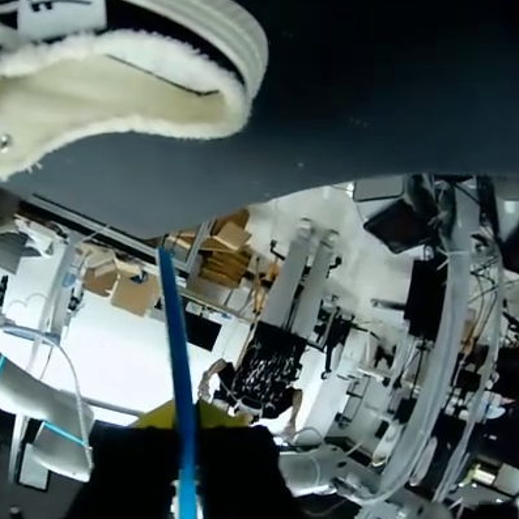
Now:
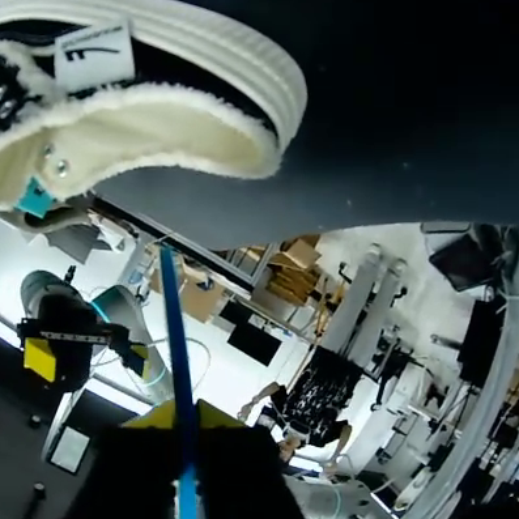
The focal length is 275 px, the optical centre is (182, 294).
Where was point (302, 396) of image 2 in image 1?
[250, 372]
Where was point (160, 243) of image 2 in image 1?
[90, 241]
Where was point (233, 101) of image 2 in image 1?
[208, 52]
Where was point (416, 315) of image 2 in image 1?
[353, 282]
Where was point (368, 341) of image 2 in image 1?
[308, 313]
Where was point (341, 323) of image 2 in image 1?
[280, 299]
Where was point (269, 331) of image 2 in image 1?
[208, 316]
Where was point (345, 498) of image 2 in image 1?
[323, 463]
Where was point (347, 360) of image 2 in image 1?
[290, 333]
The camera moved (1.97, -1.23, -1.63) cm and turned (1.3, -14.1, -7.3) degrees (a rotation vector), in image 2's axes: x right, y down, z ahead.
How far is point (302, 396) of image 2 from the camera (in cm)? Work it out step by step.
Match in image 1: (250, 372)
Lens distortion: too large to triangulate
Depth ≈ 158.4 cm
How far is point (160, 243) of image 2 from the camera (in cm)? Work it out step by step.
Match in image 1: (90, 241)
Lens distortion: small
With the camera's turn undone = (90, 241) rotated by (-1.3, 14.1, 7.3) degrees = (167, 243)
Disparity in x = 167 − 160 = 7 px, too small to triangulate
Depth ≈ 145.9 cm
